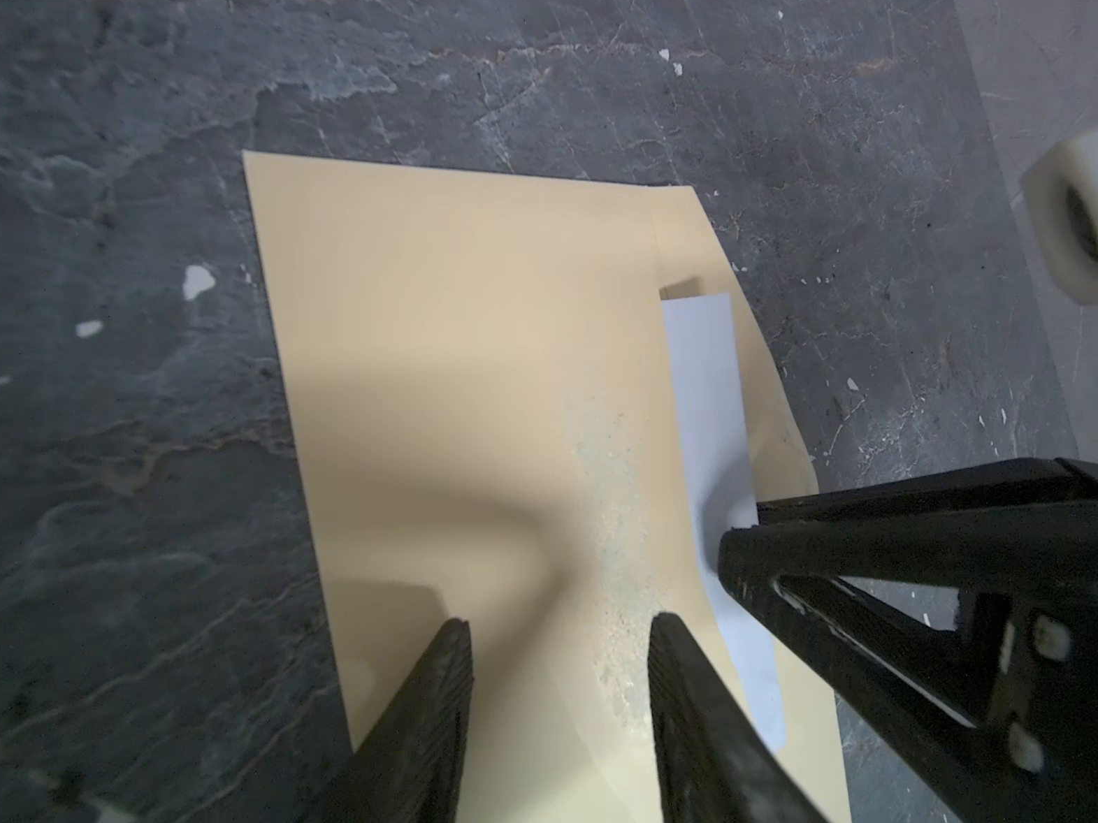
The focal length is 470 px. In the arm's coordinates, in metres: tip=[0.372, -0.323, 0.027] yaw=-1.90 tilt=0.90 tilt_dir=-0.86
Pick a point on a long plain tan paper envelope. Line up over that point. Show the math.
Long plain tan paper envelope: pixel (465, 292)
Going straight down, the gripper lands at: (524, 640)
Offset right in the image ≈ -0.019 m
Offset up in the image ≈ 0.073 m
Image right, in the arm's axes = (cos(yaw), sin(yaw)) = (cos(-1.90), sin(-1.90)) = (-0.323, -0.946)
Image up, in the arm's axes = (-sin(yaw), cos(yaw)) = (0.946, -0.323)
Move = offset right * image right + offset up * image up = -0.019 * (-0.323, -0.946) + 0.073 * (0.946, -0.323) = (0.075, -0.006) m
Goal = tip + move = (0.372, -0.323) + (0.075, -0.006) = (0.447, -0.329) m
Distance to move = sqrt(0.075^2 + (-0.006)^2) = 0.075 m
Lined up before the move (within 0.02 m)? 0.075 >= 0.02, so no
